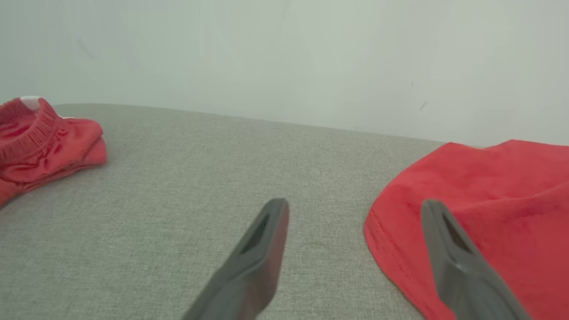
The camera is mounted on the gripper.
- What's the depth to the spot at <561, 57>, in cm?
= 56.2
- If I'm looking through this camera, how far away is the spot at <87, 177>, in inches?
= 12.0
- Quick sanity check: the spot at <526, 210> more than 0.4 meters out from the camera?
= No.
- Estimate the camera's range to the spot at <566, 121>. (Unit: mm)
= 609
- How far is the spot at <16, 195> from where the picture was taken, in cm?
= 28.1
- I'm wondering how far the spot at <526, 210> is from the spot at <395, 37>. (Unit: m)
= 0.444
